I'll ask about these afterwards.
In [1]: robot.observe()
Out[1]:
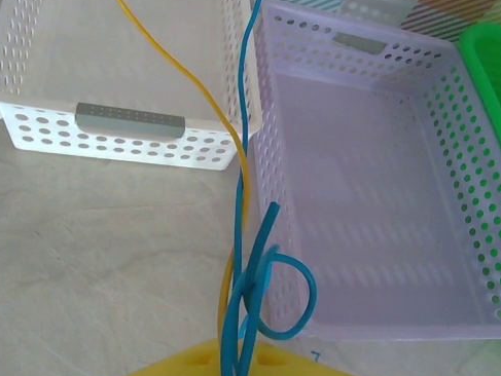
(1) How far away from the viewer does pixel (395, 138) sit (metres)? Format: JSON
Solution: {"value_m": 0.504}
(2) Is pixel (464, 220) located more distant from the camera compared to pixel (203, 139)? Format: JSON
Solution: {"value": true}
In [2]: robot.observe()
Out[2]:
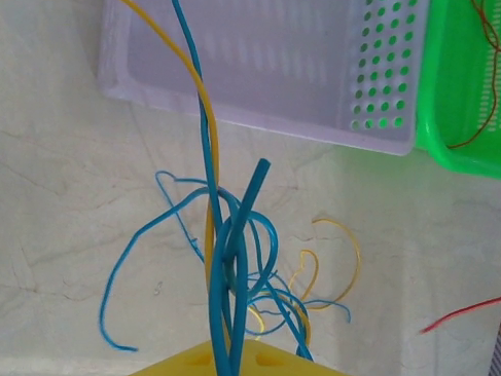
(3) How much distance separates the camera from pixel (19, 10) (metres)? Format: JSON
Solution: {"value_m": 0.249}
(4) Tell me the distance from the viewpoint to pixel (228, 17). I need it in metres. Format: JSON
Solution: {"value_m": 0.332}
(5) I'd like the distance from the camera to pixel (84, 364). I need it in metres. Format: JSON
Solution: {"value_m": 0.283}
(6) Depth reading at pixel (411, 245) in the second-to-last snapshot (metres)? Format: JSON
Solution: {"value_m": 0.431}
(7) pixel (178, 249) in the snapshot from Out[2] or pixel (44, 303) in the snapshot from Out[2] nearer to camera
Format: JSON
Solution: {"value": "pixel (44, 303) in the snapshot from Out[2]"}
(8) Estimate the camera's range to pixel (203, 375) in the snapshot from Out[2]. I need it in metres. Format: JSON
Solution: {"value_m": 0.070}
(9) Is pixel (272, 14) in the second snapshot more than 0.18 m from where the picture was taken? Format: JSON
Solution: {"value": true}
